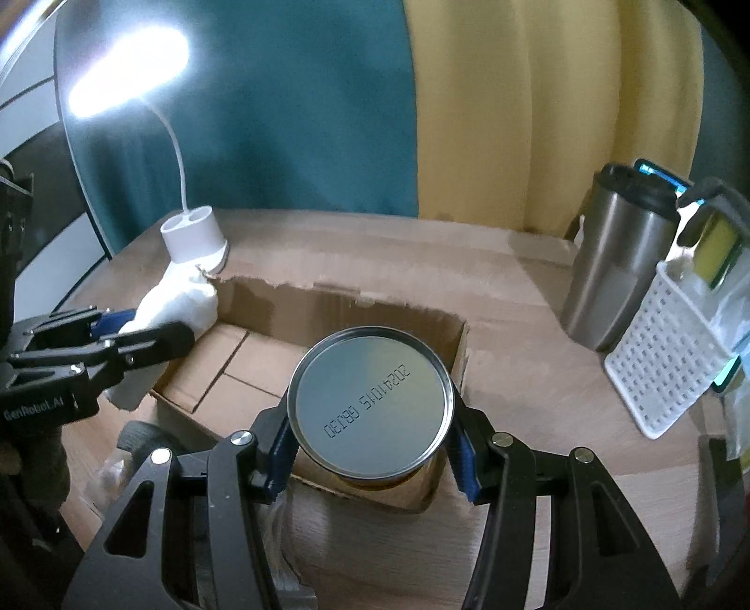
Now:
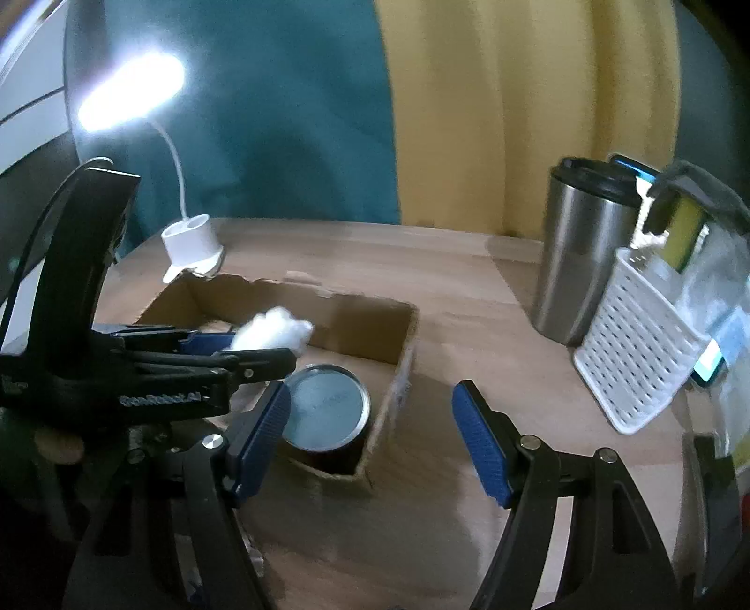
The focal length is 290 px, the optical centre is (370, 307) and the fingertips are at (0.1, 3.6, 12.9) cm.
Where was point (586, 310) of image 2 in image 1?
[619, 318]
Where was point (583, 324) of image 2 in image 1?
[616, 332]
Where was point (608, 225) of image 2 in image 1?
[647, 237]
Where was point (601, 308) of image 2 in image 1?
[637, 318]
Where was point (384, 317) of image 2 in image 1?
[432, 328]
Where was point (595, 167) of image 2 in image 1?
[636, 177]
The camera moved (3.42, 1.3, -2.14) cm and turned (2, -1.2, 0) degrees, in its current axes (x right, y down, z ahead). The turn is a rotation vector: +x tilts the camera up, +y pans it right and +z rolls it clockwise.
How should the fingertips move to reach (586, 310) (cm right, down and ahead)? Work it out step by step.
In image 1: (619, 318)
Lens distortion: too large to triangulate
Depth ≈ 19.9 cm
Right of the camera ≈ 18.6 cm
Down from the camera ≈ 0.2 cm
Offset = (right, down, depth) − fingertips = (18.6, 0.2, 19.9) − (0.1, 3.6, 12.9) = (18.5, -3.4, 7.0) cm
If I closed now, would that point be between the fingertips? no
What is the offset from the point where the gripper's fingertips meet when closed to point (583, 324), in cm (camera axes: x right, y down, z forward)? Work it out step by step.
In image 1: (616, 332)
Lens distortion: too large to triangulate
Depth ≈ 20.9 cm
Right of the camera ≈ 19.2 cm
Down from the camera ≈ 1.5 cm
Offset = (right, down, depth) − fingertips = (19.2, 1.5, 20.9) − (0.1, 3.6, 12.9) = (19.1, -2.1, 8.0) cm
If I closed now, would that point be between the fingertips? no
